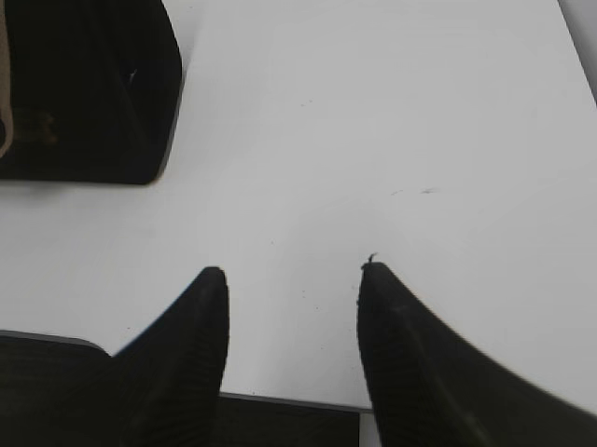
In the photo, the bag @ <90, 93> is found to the left of the gripper.
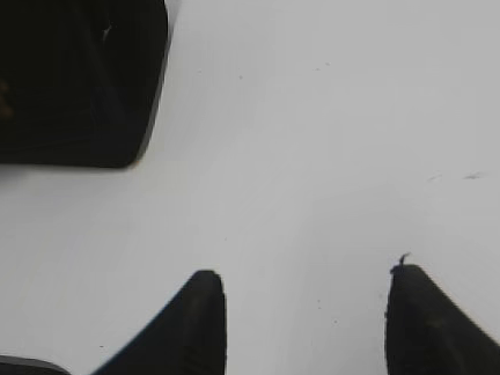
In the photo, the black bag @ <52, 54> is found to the left of the gripper.
